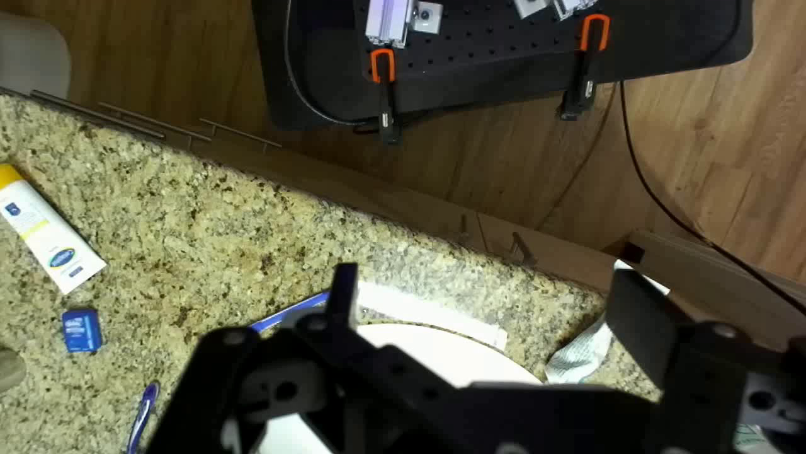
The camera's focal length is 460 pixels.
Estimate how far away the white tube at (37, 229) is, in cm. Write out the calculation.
Real size ≈ 5.1 cm
Endpoints: (24, 242), (55, 212)
Size in the image = √((55 - 24)² + (242 - 212)²) = 43 px
Distance from the camera = focal length · real size / size in the image = 460 · 5.1 / 43 = 54.6 cm
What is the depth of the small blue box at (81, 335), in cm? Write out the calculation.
Real size ≈ 5.4 cm
Endpoints: (77, 309), (85, 351)
Size in the image = √((85 - 77)² + (351 - 309)²) = 43 px
Distance from the camera = focal length · real size / size in the image = 460 · 5.4 / 43 = 57.8 cm
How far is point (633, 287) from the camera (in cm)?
14.5
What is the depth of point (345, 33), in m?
0.66
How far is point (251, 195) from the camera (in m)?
0.54
